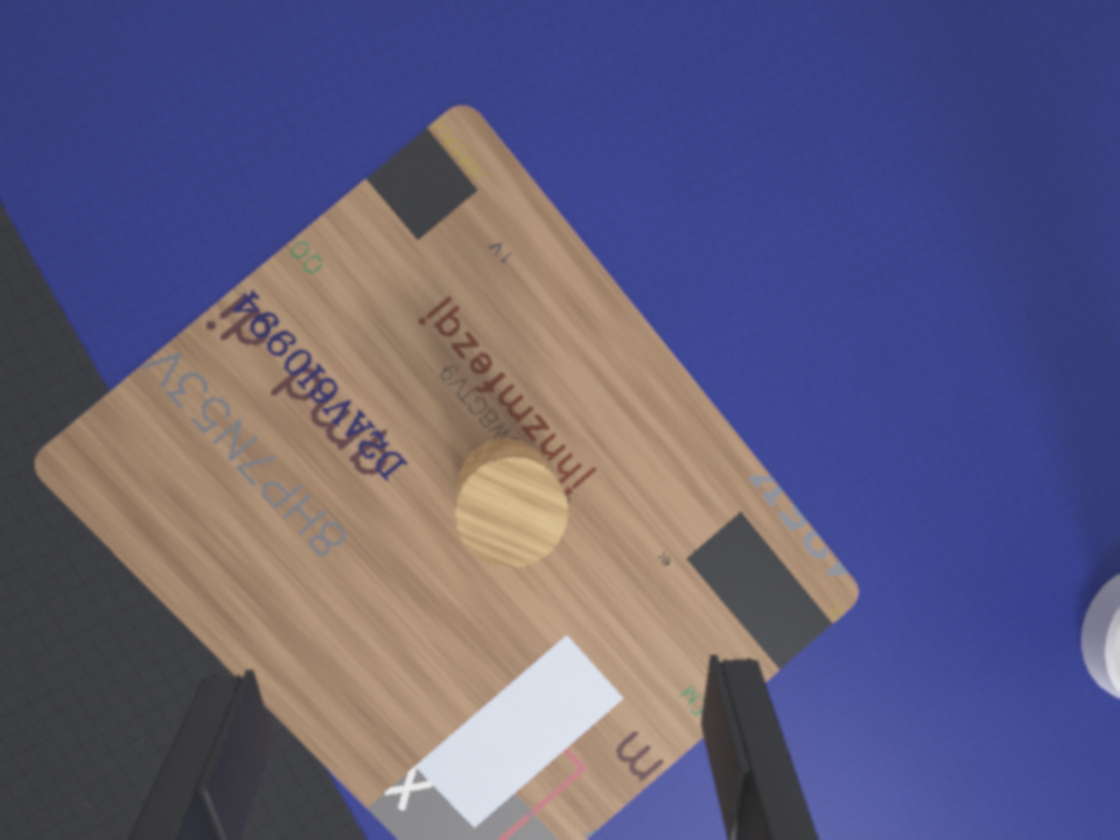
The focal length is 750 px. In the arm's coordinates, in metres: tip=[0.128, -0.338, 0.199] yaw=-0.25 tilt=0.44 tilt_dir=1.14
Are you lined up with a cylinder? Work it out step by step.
Cylinder: pixel (510, 504)
Spot straight below the gripper: (478, 482)
Offset right in the image: about 0.014 m
Offset up in the image: about -0.012 m
Image right, in the arm's axes = (cos(yaw), sin(yaw)) = (cos(-0.25), sin(-0.25)) = (0.969, -0.247)
Image up, in the arm's axes = (-sin(yaw), cos(yaw)) = (0.247, 0.969)
Move = offset right * image right + offset up * image up = 0.014 * (0.969, -0.247) + (-0.012) * (0.247, 0.969) = (0.011, -0.015) m
Target = tip + move = (0.128, -0.338) + (0.011, -0.015) = (0.139, -0.353) m
Distance to move = sqrt(0.011^2 + (-0.015)^2) = 0.019 m
Lined up (within 0.02 m)? 0.019 < 0.02, so yes
